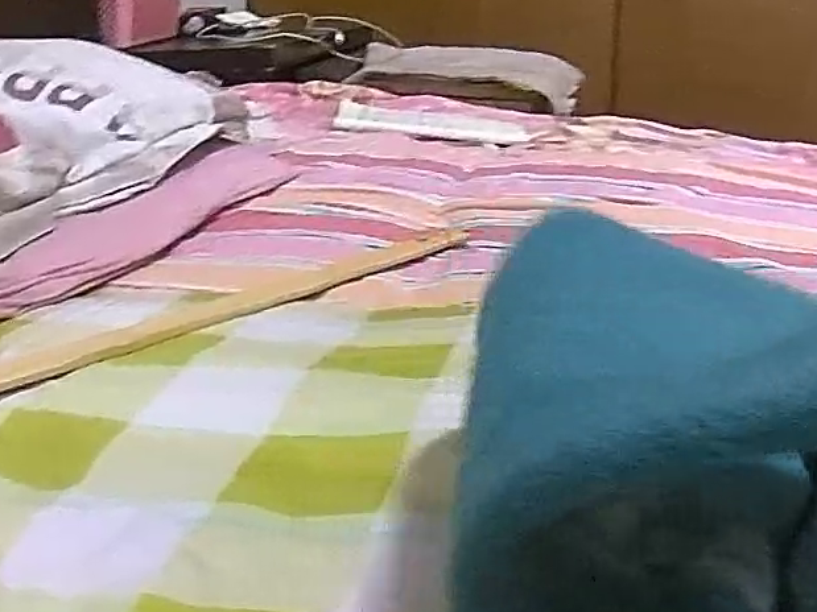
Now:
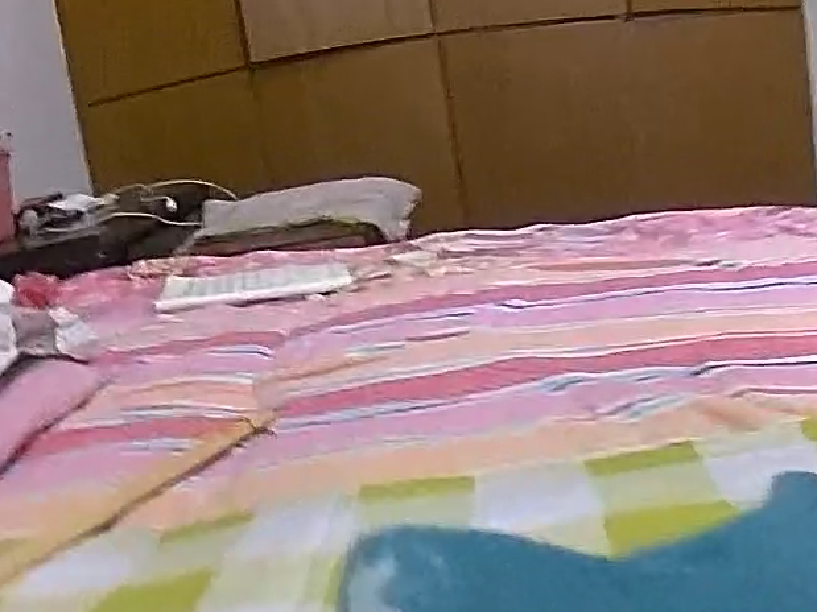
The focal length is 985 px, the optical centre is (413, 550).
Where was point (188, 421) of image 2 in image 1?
[379, 225]
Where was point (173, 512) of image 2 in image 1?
[379, 297]
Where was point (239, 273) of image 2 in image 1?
[413, 111]
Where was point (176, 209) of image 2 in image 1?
[343, 42]
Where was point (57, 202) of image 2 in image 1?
[221, 14]
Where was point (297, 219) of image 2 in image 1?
[469, 75]
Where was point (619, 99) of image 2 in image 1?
[783, 36]
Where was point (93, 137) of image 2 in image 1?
out of view
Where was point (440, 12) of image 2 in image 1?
out of view
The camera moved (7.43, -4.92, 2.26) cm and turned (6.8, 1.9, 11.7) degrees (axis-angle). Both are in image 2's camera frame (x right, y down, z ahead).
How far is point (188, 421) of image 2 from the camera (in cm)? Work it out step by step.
Match in image 1: (379, 225)
Lens distortion: too large to triangulate
Depth ≈ 67.2 cm
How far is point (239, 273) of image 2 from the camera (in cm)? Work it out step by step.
Match in image 1: (413, 111)
Lens distortion: too large to triangulate
Depth ≈ 108.2 cm
